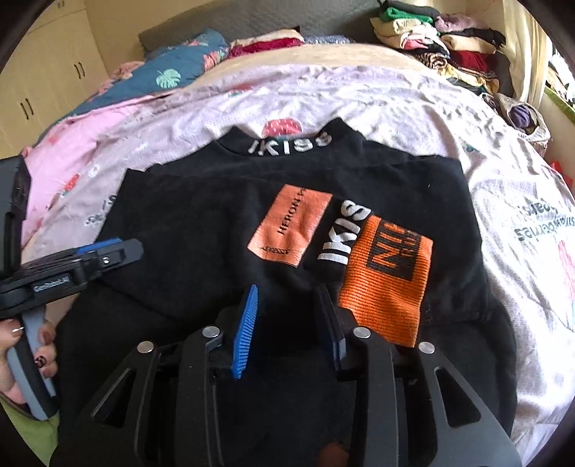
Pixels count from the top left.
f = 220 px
Query: Could you estimate how far the point at (278, 251) is from the camera?
Options: 228mm | 147mm
Result: 147mm
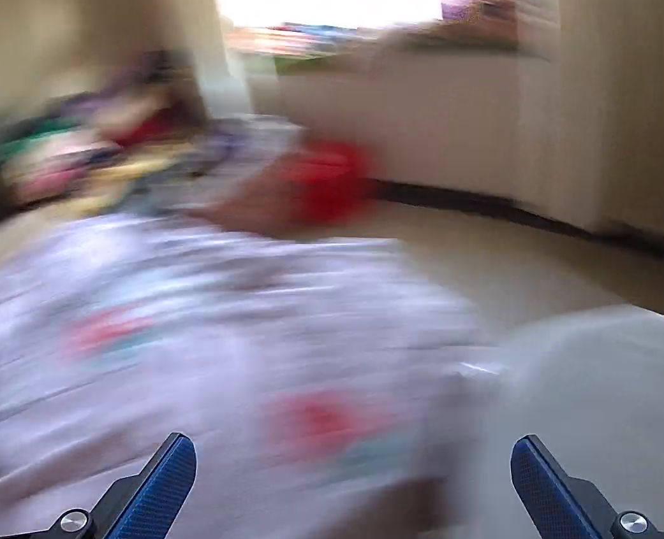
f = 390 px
Query: Could you estimate how far the point at (171, 24) is from the camera?
Options: 17489mm | 1666mm | 7987mm | 3648mm
Result: 1666mm
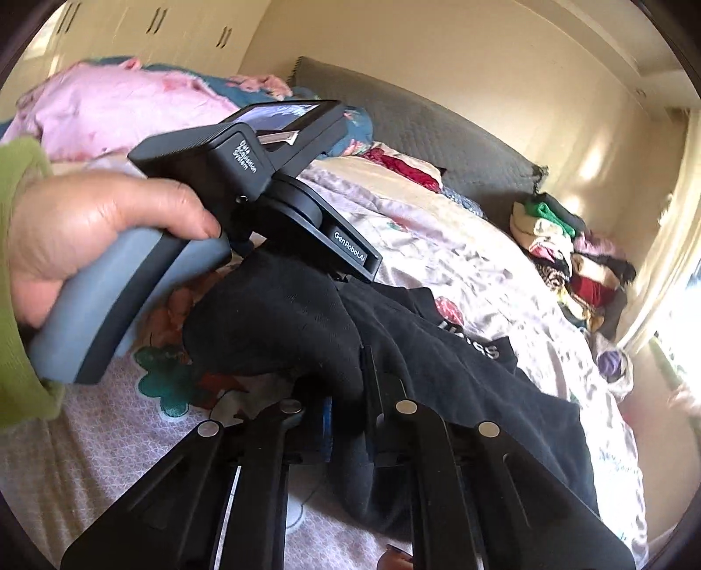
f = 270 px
Query: Could you estimate how far the point at (309, 494) is from the camera?
Options: 110mm | 500mm | 234mm | 51mm
Result: 110mm
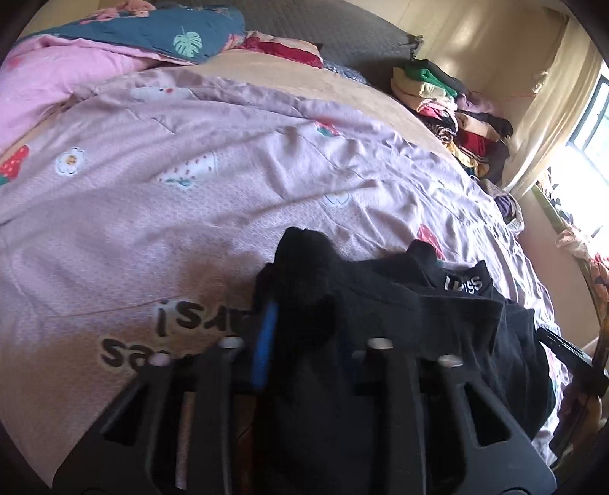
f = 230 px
Query: Could you estimate how far the point at (454, 110) is from the camera?
Options: 1144mm | 777mm
Result: 1144mm
